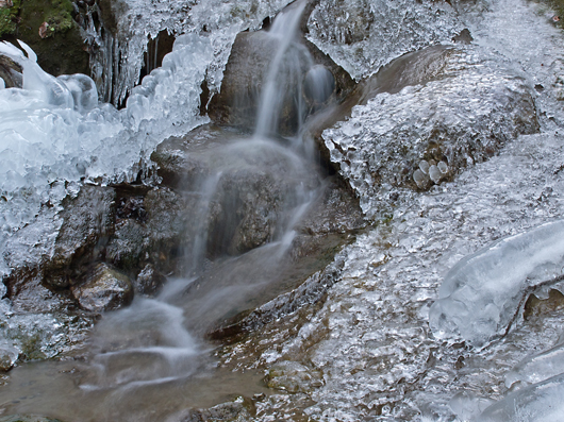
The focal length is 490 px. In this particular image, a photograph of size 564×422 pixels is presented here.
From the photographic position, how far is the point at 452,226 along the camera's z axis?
3.21 meters

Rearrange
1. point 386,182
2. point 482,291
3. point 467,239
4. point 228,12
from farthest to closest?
point 228,12 → point 386,182 → point 467,239 → point 482,291

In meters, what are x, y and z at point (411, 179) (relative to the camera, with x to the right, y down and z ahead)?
(0.99, -0.24, 3.71)

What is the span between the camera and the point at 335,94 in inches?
220

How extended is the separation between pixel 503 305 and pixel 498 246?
1.09 ft

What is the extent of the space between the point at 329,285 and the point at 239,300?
63cm

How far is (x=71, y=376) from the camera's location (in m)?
2.88

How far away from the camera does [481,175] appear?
143 inches

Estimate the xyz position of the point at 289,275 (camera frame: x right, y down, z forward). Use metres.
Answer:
(0.06, 0.45, 3.39)

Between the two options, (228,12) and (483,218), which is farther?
(228,12)

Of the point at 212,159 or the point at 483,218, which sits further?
the point at 212,159

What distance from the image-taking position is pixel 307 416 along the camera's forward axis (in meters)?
2.23

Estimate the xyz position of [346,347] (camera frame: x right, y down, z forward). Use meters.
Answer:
(0.35, 0.73, 2.61)

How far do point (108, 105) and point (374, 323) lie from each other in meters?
3.89

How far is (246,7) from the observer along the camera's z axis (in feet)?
21.0

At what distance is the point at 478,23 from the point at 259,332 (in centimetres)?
473

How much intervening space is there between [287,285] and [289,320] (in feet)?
0.97

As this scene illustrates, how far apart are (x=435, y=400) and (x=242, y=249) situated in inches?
89.9

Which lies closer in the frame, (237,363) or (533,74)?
(237,363)

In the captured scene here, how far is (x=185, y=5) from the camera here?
6548 mm

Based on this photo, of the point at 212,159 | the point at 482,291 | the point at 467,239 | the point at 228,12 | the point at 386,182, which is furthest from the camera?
the point at 228,12

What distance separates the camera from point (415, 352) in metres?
2.45

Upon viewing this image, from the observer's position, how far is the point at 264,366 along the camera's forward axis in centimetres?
268
